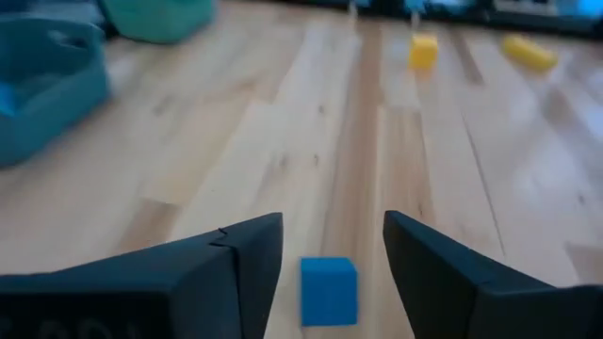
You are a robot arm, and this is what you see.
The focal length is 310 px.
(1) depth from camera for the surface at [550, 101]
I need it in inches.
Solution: about 14.2 in
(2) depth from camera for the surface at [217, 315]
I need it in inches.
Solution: about 2.0 in
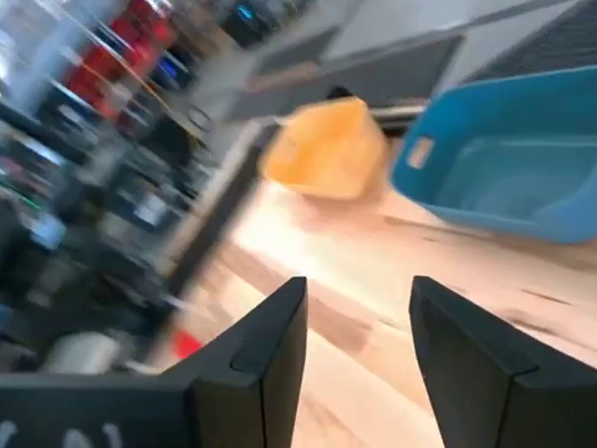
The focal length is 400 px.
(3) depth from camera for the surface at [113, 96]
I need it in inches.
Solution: about 160.3 in
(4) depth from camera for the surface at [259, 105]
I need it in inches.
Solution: about 149.5 in
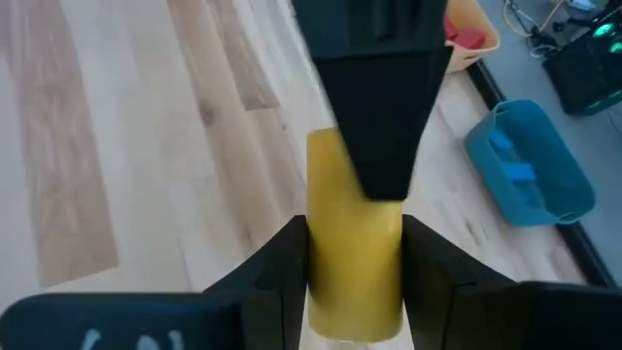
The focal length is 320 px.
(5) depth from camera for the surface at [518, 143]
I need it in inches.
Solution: about 17.2 in
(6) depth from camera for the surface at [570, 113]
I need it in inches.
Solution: about 90.7 in
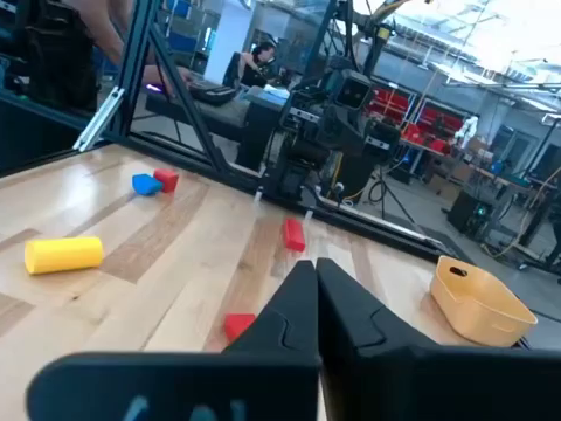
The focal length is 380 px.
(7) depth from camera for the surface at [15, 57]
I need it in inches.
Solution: about 27.8 in
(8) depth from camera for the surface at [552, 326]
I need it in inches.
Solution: about 115.8 in
